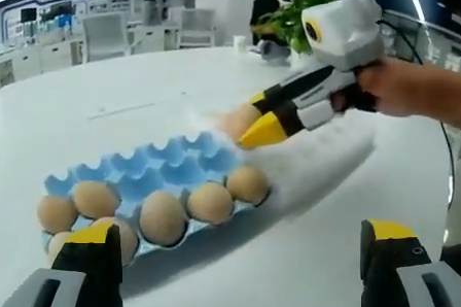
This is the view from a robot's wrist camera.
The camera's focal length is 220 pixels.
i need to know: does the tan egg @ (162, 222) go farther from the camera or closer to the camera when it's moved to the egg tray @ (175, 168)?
farther

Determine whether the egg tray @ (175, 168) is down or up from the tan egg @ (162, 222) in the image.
up

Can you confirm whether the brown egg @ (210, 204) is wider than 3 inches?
No

